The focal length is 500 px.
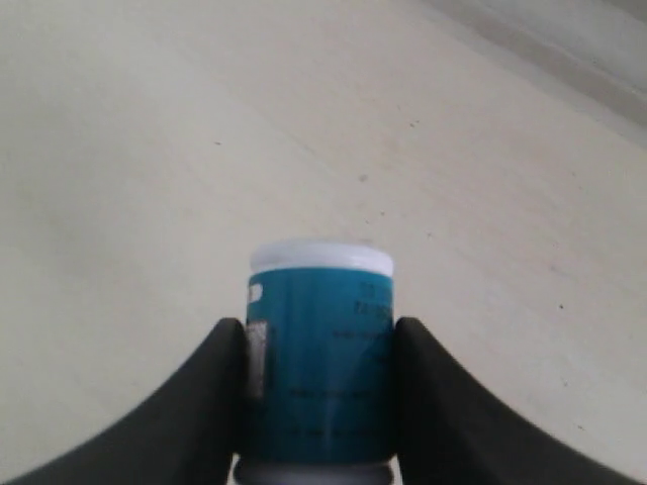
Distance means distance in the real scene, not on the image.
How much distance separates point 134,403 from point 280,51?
171mm

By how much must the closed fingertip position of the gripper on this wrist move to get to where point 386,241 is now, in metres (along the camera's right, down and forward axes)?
(0.027, -0.023, 0.087)

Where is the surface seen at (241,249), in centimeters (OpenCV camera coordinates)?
(-3.4, 1.2, 20.8)

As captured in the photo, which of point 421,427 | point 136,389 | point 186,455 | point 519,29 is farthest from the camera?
point 519,29

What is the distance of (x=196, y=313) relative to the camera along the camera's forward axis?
0.649ft

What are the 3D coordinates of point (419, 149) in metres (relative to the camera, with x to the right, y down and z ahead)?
(0.043, -0.032, 0.223)

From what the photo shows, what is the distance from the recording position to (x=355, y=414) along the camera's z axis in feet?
0.305

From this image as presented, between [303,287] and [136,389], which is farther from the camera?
[136,389]

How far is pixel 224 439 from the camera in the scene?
0.315 ft

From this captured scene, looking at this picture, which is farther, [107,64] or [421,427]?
[107,64]

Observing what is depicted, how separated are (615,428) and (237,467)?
0.145 meters

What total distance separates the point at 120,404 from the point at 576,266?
0.183m

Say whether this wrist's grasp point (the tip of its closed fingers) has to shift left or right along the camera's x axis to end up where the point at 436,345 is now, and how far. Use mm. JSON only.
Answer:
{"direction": "right", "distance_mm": 24}

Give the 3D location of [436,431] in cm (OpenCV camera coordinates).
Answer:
(1.8, 3.3, 7.9)

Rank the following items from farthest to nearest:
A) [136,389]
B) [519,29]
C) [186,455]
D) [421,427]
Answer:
[519,29] > [136,389] > [421,427] > [186,455]

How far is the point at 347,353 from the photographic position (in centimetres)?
9.6

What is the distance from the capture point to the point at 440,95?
23.3 cm

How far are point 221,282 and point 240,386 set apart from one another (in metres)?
0.099

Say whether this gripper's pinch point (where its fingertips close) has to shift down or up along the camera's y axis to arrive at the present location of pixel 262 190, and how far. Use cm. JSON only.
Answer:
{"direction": "up", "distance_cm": 4.5}

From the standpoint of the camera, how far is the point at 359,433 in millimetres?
92

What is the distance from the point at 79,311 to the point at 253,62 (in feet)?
0.453

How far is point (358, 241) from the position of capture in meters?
0.207

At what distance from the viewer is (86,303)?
7.92 inches

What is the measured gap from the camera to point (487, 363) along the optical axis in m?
0.186

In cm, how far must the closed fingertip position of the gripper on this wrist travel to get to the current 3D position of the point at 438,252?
9.9

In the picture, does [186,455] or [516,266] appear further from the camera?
[516,266]

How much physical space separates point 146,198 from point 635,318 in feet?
0.666
